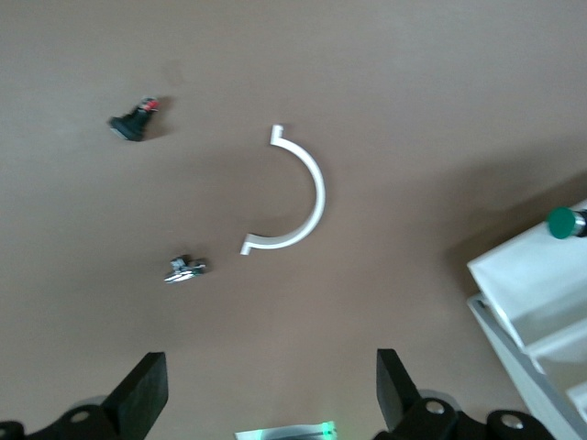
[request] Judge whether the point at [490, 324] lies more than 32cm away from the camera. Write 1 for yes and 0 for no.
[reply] 1
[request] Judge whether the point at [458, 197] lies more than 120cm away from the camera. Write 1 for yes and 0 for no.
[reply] 0
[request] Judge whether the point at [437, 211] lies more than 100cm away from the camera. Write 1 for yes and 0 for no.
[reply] 0
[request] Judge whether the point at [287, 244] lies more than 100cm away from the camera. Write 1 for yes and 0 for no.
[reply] 0
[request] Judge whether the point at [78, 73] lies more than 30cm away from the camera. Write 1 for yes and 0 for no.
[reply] 1
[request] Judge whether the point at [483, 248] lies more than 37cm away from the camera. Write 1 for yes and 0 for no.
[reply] 1
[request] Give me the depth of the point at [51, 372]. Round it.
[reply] 64cm.
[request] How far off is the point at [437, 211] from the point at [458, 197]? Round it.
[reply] 3cm.
